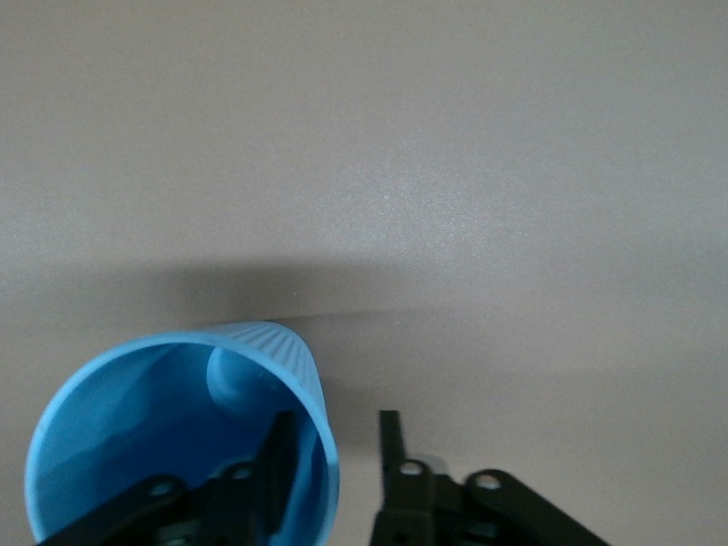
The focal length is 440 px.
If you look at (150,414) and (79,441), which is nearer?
(79,441)

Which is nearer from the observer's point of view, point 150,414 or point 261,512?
point 261,512

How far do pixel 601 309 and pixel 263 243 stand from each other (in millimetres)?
171

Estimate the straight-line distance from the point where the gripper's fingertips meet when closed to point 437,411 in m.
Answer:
0.074

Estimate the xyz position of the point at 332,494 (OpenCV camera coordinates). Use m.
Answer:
(-0.010, 0.062, 0.124)

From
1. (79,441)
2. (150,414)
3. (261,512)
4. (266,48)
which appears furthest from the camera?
(266,48)

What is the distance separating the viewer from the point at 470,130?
0.693ft

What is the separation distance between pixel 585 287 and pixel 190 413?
200 mm

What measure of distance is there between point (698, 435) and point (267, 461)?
22.9cm

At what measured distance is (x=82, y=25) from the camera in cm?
19.9

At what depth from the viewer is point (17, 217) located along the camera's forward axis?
204mm

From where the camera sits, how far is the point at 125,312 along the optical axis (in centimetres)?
21.0

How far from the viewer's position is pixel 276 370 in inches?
5.00

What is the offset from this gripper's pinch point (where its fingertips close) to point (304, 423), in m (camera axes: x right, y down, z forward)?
(-0.015, 0.001, 0.015)

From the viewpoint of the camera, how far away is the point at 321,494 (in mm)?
138

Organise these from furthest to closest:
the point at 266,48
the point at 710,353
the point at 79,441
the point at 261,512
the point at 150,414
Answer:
the point at 710,353
the point at 266,48
the point at 150,414
the point at 79,441
the point at 261,512

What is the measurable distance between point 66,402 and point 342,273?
0.396 ft

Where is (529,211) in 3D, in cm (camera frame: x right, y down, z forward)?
(8.0, -3.1, 21.5)

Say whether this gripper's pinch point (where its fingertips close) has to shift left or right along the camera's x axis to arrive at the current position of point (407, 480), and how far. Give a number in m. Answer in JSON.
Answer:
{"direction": "right", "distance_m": 0.021}

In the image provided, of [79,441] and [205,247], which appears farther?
[205,247]

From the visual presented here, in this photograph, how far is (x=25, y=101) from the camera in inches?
7.90

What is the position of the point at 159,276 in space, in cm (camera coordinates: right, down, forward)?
(-9.9, 0.1, 20.9)

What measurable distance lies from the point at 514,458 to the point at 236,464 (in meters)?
0.159

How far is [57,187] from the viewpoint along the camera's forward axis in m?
0.204

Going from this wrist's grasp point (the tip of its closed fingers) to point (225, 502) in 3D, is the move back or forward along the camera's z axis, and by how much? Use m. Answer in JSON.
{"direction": "back", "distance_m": 0.062}

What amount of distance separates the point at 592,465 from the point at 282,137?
228 millimetres

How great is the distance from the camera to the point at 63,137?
0.202 m
